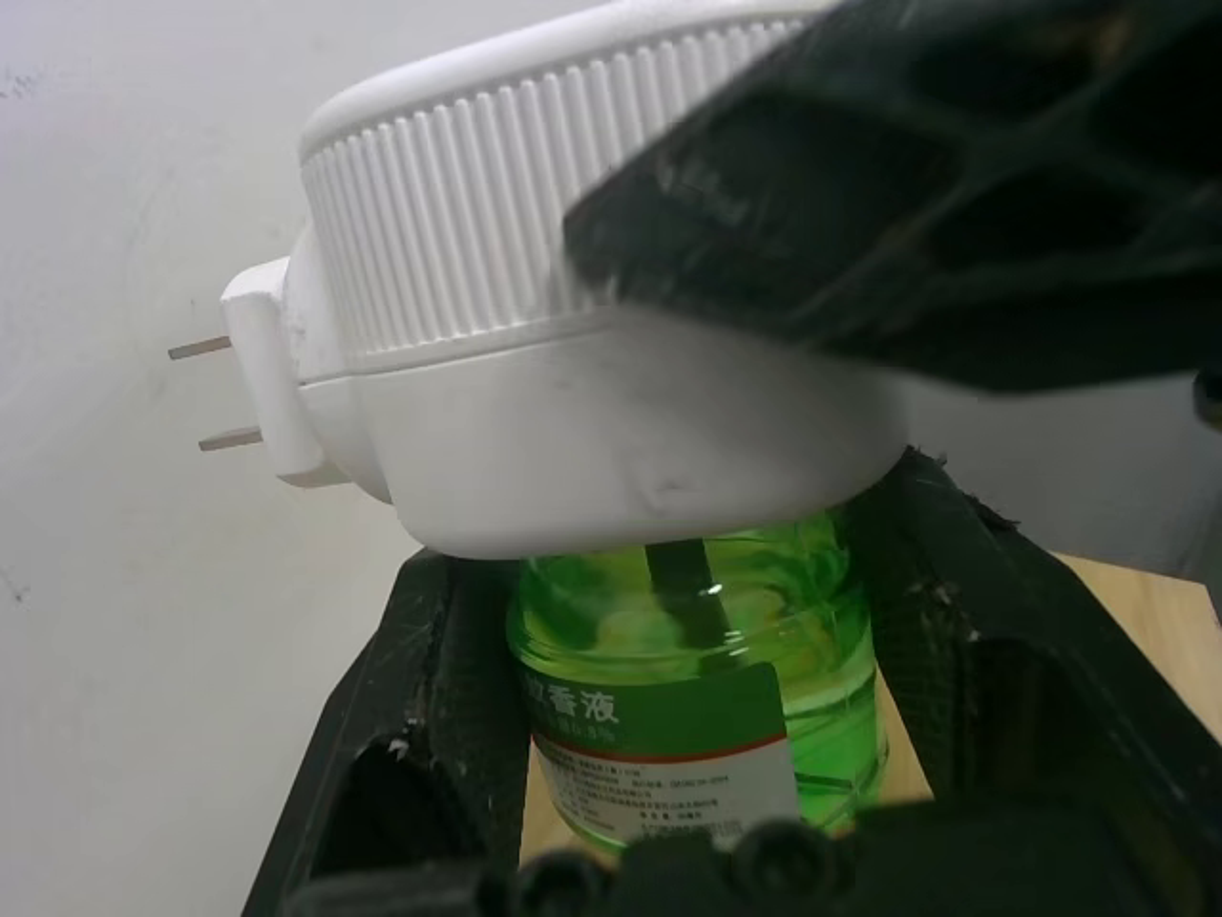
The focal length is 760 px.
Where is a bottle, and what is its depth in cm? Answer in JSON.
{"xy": [697, 673], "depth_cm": 7.1}
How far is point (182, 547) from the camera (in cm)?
19.8
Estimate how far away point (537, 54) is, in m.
0.057
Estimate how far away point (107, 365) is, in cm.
16.6
